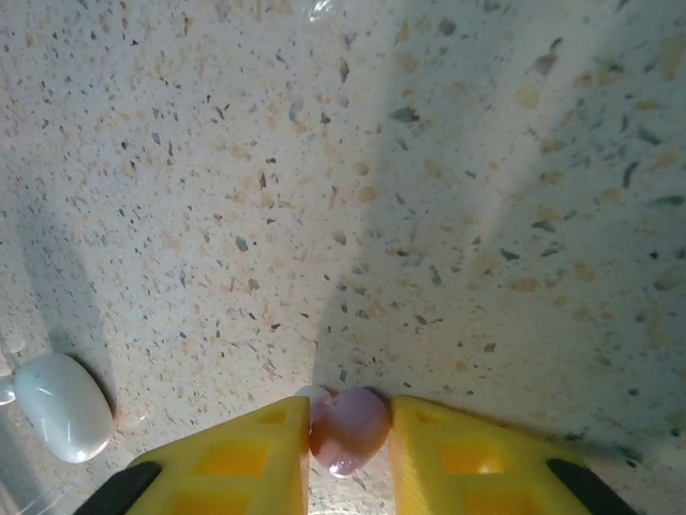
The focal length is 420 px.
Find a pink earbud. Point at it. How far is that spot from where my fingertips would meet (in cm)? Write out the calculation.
Where the fingertips would meet: at (350, 417), depth ≈ 9.3 cm
Pink earbud: at (348, 428), depth ≈ 8.4 cm
Forward = object depth − fingertip depth = 8.4 − 9.3 = -0.9 cm
Right of the fingertips ≈ -0.1 cm
Down from the fingertips ≈ -0.1 cm
Total distance = √(forward² + right² + down²) = √((-0.9)² + (-0.1)² + (-0.1)²) = 0.9 cm
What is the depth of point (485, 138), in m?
0.062
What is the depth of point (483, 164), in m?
0.063
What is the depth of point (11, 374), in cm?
24.1
